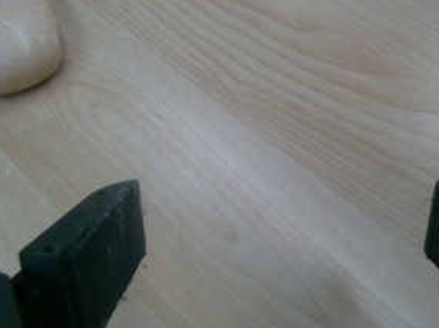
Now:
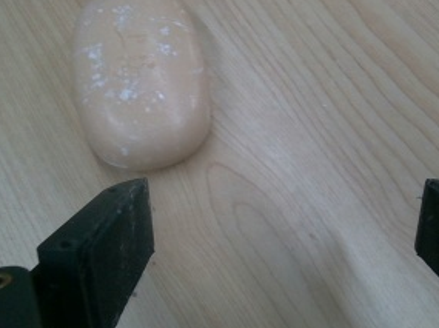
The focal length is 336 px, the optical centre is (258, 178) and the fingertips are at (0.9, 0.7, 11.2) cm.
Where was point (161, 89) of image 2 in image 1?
[6, 18]
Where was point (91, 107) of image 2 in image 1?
out of view
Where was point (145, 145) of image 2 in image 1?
out of view
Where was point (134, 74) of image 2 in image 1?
out of view
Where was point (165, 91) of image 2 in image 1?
[10, 19]
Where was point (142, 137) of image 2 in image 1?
out of view
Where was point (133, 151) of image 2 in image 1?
out of view
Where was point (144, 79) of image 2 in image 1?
out of view
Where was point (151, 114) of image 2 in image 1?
out of view
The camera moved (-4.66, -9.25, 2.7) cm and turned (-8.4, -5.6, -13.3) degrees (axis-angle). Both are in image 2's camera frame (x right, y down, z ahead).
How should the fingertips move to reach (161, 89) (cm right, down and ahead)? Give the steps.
Match in image 1: (6, 18)
Lens distortion: small
With the camera's turn undone = (6, 18) rotated by (8.4, 5.6, 13.3) degrees = (82, -88)
Parallax in y = -88 − 89 = -177 px
Pixels from centre = -88 − 178 = -266 px
Depth = (focal length × move down − pixels from centre × move ahead) / parallax = (336 × (-9.25) − (-266) × 2.7) / (-177) = (-3108 − (-718.2)) / (-177) = -2389.8 / (-177) = 13.5 cm
Right of the camera = (x − centre x) × depth / focal length = (161 − 258) × 13.5 / 336 = -3.9 cm
Down from the camera = (y − centre y) × depth / focal length = (89 − 178) × 13.5 / 336 = -3.6 cm
From the fingertips = (right, down, depth) − fingertips = (-3.9, -3.6, 13.5) − (0.9, 0.7, 11.2) = (-4.8, -4.3, 2.3) cm
Between the fingers? no
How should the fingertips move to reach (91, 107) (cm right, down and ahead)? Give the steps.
Match in image 1: out of view, so can't triangulate
Depth ≈ 13.4 cm
Right of the camera = (x − centre x) × depth / focal length = (91 − 258) × 13.4 / 336 = -6.7 cm
Down from the camera = (y − centre y) × depth / focal length = (107 − 178) × 13.4 / 336 = -2.8 cm
From the fingertips = (right, down, depth) − fingertips = (-6.7, -2.8, 13.4) − (0.9, 0.7, 11.2) = (-7.6, -3.5, 2.2) cm
Between the fingers? no
